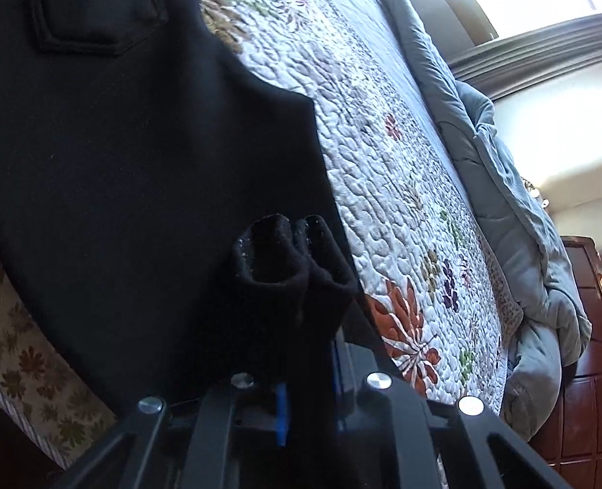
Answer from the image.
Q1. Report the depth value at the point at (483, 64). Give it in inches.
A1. 52.1 inches

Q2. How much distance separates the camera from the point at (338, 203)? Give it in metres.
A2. 0.241 metres

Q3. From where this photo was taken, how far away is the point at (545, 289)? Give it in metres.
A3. 0.688 metres

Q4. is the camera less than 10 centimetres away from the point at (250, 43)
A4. no

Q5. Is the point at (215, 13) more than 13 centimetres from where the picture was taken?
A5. yes

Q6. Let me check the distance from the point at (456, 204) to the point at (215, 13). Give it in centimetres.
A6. 60.1 centimetres

